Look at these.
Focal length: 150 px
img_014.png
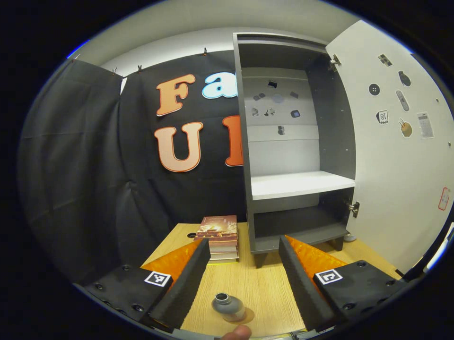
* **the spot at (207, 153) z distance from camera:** 85 centimeters.
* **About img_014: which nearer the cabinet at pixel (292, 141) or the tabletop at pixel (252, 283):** The tabletop.
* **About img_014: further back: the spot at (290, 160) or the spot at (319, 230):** The spot at (290, 160).
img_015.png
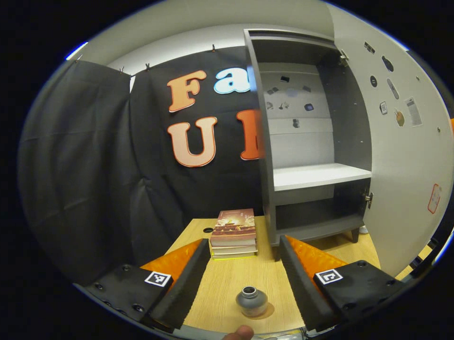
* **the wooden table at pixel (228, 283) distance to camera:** 37 centimeters.
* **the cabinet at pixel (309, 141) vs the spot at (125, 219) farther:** The spot at (125, 219).
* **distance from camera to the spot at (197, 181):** 91 centimeters.
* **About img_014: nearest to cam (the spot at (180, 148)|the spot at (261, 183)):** The spot at (261, 183).
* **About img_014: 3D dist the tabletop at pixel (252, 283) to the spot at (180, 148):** 85 centimeters.
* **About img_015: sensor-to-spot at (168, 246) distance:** 94 centimeters.
